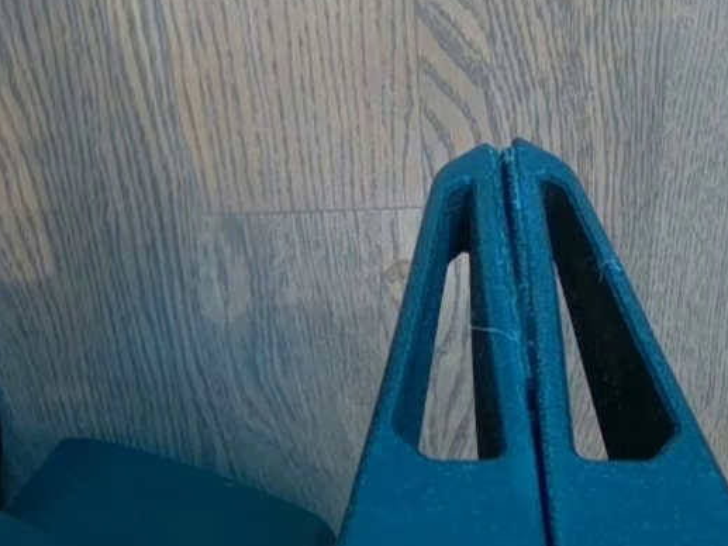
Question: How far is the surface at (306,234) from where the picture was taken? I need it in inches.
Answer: 20.0

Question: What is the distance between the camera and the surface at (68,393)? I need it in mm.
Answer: 583

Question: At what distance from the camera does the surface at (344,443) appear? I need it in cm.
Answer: 58.3

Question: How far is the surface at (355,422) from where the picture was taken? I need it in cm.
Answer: 57.5

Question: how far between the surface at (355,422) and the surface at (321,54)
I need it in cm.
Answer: 23.8

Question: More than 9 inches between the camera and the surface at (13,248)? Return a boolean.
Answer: True

